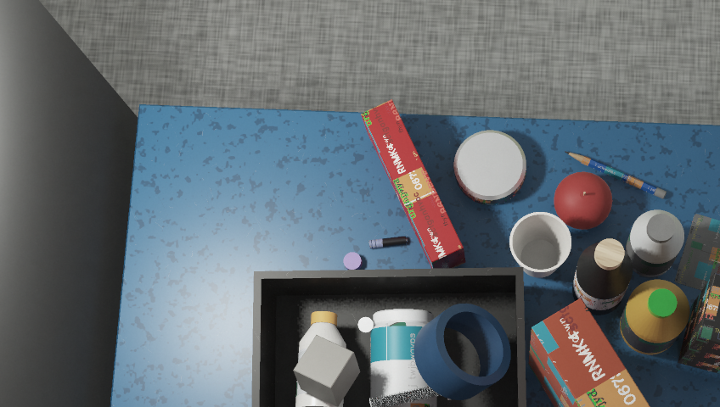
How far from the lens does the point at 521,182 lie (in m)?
1.872

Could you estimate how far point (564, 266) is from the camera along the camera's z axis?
1.873 metres

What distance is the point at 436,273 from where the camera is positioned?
1.763 metres

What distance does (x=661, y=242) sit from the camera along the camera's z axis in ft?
5.686

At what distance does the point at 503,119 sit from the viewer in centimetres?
191.9

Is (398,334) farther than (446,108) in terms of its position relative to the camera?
No

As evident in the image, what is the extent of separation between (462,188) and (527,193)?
0.265 ft

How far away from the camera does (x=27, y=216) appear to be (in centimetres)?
163.0

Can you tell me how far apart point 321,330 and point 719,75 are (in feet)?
4.266

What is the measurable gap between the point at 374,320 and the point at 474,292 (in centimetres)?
12.8

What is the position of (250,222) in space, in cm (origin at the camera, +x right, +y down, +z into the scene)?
(-13.1, 2.3, 192.0)

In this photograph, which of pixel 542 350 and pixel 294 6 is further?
pixel 294 6

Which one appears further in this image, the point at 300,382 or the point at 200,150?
the point at 200,150

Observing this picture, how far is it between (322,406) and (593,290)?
32.7 cm

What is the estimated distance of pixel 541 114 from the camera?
2864 millimetres

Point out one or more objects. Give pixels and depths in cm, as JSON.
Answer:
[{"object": "coin", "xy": [365, 324], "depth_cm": 182.3}]

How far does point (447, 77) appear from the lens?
2895 millimetres

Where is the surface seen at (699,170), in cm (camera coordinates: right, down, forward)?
(40.1, -3.9, 188.3)
